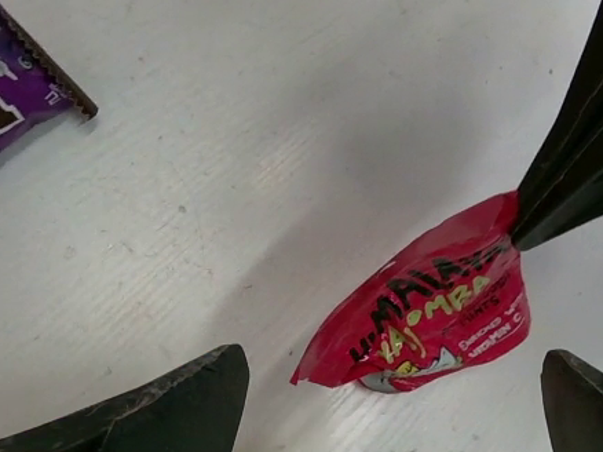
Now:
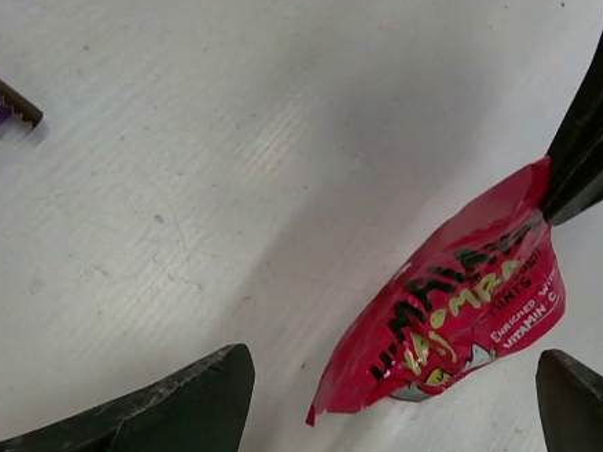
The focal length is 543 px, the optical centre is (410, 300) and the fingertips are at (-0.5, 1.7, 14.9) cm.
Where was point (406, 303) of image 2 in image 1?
[388, 299]
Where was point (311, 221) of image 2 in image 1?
[313, 228]
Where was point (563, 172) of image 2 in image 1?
[529, 204]
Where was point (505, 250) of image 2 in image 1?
[477, 266]
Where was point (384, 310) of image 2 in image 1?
[368, 302]
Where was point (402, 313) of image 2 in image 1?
[383, 307]
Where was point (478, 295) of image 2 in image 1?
[450, 303]
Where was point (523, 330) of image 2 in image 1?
[488, 343]
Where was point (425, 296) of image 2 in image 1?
[405, 295]
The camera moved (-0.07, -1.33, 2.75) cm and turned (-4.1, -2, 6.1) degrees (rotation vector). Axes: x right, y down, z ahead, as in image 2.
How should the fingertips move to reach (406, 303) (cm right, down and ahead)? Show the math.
In image 1: (388, 299)
Lens distortion: small
Without the rotation = (388, 299) rotated by (4.1, 2, -6.1) degrees = (405, 262)
Disparity in y = 262 - 303 = -41 px
Pixels from centre = 262 - 300 = -38 px
Depth = (focal length * move down - pixels from centre * move ahead) / disparity = (543 * (-1.33) - (-38) * 2.75) / (-41) = (-722.19 - (-104.5)) / (-41) = -617.69 / (-41) = 15.1 cm
Right of the camera = (x - centre x) * depth / focal length = (406 - 410) * 15.1 / 543 = -0.1 cm
Down from the camera = (y - centre y) * depth / focal length = (303 - 300) * 15.1 / 543 = 0.1 cm
From the fingertips = (right, down, depth) - fingertips = (-0.1, 0.1, 15.1) - (-0.5, 1.7, 14.9) = (0.4, -1.6, 0.2) cm
Between the fingers? maybe
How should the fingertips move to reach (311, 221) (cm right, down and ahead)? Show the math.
In image 1: (313, 228)
Lens distortion: small
Without the rotation = (313, 228) rotated by (4.1, 2, -6.1) degrees = (322, 198)
Disparity in y = 198 - 221 = -23 px
Pixels from centre = 198 - 300 = -102 px
Depth = (focal length * move down - pixels from centre * move ahead) / disparity = (543 * (-1.33) - (-102) * 2.75) / (-23) = (-722.19 - (-280.5)) / (-23) = -441.69 / (-23) = 19.2 cm
Right of the camera = (x - centre x) * depth / focal length = (311 - 410) * 19.2 / 543 = -3.5 cm
Down from the camera = (y - centre y) * depth / focal length = (221 - 300) * 19.2 / 543 = -2.8 cm
From the fingertips = (right, down, depth) - fingertips = (-3.5, -2.8, 19.2) - (-0.5, 1.7, 14.9) = (-3.0, -4.5, 4.3) cm
Between the fingers? no
